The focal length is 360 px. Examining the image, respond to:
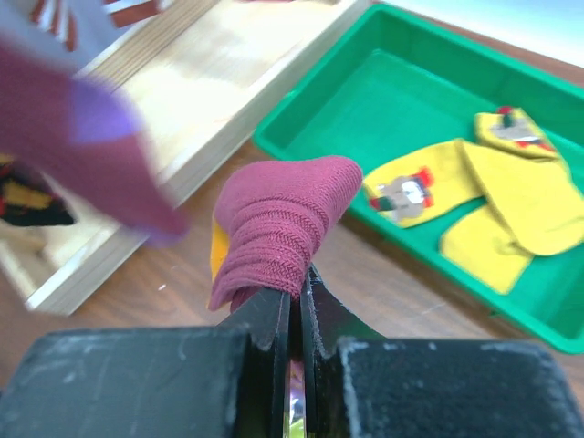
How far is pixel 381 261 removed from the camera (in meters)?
0.393

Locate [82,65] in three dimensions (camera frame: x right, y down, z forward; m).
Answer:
(-0.307, -0.226, 0.503)

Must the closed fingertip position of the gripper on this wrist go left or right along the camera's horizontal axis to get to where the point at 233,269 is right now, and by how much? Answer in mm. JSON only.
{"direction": "left", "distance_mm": 21}

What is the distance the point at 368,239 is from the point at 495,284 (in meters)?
0.135

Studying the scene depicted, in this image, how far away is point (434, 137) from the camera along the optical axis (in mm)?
433

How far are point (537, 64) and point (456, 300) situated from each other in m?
0.331

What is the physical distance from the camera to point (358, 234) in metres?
0.407

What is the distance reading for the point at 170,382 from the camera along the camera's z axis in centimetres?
3.1

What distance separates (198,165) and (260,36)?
0.238m

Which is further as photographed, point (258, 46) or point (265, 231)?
point (258, 46)

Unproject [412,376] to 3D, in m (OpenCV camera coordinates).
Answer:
(0.010, 0.013, 0.031)

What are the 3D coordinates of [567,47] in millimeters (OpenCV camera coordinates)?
(346, -228, 458)

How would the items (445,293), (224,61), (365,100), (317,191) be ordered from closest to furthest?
(317,191) → (445,293) → (365,100) → (224,61)

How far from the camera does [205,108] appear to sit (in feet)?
1.624

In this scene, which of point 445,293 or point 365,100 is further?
point 365,100

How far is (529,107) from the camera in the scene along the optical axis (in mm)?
405

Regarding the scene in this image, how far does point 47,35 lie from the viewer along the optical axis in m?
0.463

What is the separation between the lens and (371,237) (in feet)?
1.324

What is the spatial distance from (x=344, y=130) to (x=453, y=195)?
0.155 m

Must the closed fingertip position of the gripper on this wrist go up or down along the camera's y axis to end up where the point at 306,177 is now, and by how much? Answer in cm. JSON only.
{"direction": "up", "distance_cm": 3.6}

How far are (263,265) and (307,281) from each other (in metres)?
0.015

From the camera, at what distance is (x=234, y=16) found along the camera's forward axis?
54.7cm

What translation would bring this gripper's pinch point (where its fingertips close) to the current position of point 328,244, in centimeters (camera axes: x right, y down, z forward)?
(3.4, 0.4, 25.9)

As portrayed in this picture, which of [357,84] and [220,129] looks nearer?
[220,129]

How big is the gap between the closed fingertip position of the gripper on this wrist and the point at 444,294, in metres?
0.275

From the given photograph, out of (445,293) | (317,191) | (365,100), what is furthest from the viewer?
(365,100)

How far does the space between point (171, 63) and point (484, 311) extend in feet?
1.738
